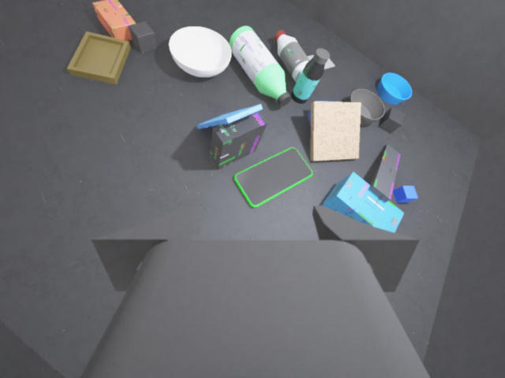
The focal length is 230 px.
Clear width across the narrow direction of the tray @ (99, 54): 69 mm
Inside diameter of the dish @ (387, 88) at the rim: 88 mm
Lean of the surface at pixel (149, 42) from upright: 0 degrees
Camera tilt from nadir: 25 degrees
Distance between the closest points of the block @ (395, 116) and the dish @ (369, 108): 16 mm
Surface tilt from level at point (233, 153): 90 degrees
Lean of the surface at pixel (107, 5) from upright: 90 degrees
